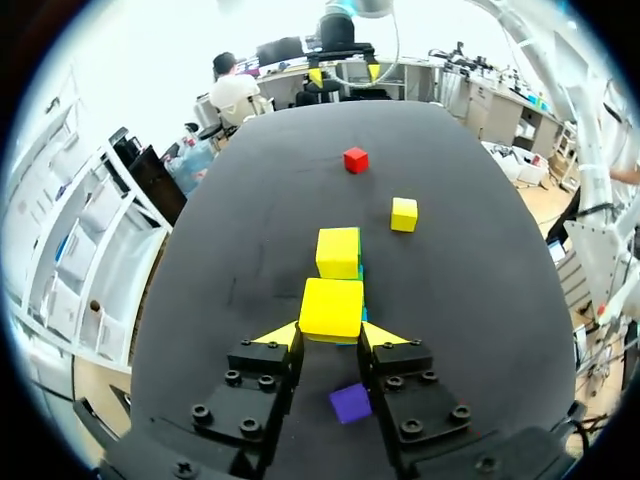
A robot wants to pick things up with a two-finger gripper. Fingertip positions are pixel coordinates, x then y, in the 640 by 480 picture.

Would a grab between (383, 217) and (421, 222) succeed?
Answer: Yes

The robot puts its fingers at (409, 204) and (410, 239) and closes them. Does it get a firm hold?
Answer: Yes

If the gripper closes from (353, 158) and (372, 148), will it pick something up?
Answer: No

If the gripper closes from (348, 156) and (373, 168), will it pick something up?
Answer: Yes

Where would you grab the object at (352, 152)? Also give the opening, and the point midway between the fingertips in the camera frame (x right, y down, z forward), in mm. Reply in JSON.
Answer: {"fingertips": [[335, 167], [376, 161]], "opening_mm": 73, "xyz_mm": [46, -139, 346]}

